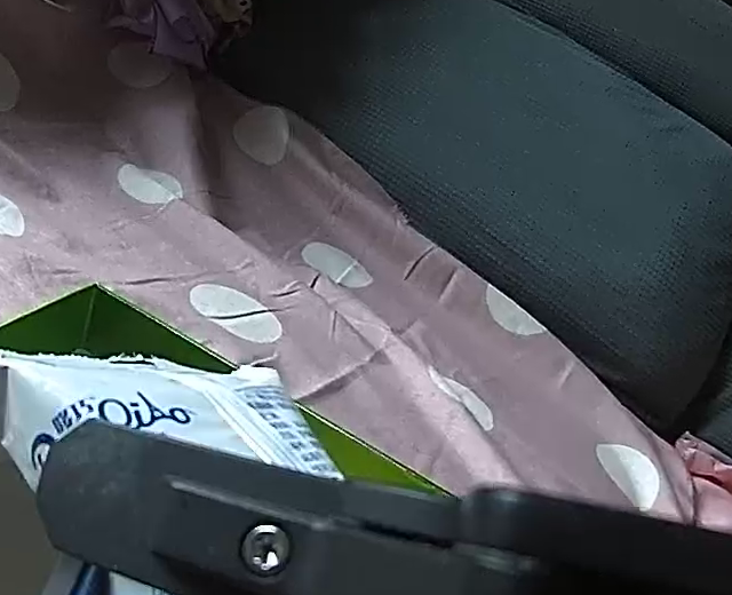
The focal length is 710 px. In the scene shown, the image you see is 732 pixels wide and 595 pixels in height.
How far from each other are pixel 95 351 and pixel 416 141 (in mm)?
512

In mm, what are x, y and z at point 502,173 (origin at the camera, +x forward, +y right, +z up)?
(725, 145, 132)

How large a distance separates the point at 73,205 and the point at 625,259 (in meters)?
0.530

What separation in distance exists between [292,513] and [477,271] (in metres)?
0.646

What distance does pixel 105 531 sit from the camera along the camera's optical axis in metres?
0.079

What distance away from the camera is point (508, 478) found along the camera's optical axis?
0.443 metres

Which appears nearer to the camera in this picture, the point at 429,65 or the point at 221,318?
the point at 221,318

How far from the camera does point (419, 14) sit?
80.5cm

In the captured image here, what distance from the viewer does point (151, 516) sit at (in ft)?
0.247

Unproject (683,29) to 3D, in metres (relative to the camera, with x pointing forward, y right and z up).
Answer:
(0.814, 0.426, 0.360)

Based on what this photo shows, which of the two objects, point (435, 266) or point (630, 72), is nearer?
point (435, 266)

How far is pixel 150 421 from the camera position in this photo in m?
0.102

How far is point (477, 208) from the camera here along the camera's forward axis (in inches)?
28.05

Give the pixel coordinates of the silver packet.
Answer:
[142, 417]

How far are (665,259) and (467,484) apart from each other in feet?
1.335

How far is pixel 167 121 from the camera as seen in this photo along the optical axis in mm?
659

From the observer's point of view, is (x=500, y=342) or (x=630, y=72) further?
(x=630, y=72)

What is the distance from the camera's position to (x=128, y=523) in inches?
3.06
